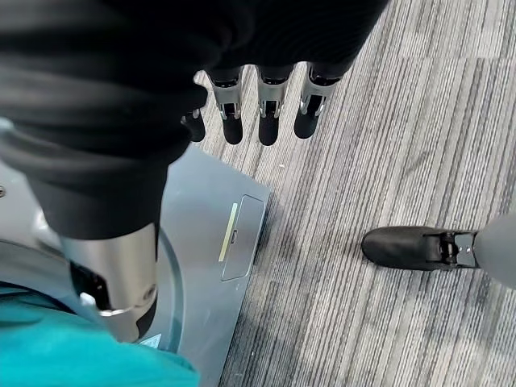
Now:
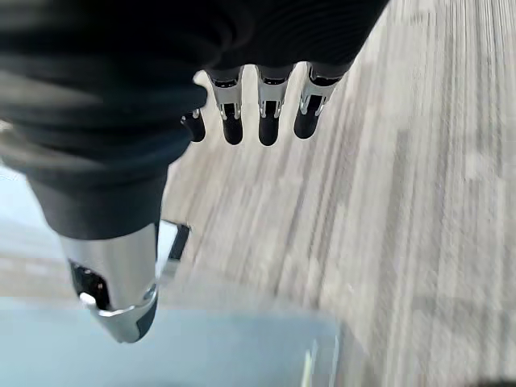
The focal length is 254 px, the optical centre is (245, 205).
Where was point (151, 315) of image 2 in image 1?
on the gripper
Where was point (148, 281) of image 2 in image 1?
on the gripper
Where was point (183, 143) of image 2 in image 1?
on the gripper
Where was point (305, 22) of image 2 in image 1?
on the gripper
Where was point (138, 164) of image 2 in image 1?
on the gripper
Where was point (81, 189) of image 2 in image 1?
on the gripper
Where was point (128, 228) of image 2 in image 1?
on the gripper
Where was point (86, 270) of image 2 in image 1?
on the gripper
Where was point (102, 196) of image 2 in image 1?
on the gripper
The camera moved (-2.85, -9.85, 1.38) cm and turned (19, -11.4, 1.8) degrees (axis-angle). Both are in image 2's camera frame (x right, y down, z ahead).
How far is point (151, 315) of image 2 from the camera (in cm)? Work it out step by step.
Same point in image 1: it moves with the camera, so can't triangulate
Depth ≈ 7.9 cm
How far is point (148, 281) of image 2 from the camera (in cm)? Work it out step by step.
Same point in image 1: it moves with the camera, so can't triangulate
Depth ≈ 7.1 cm
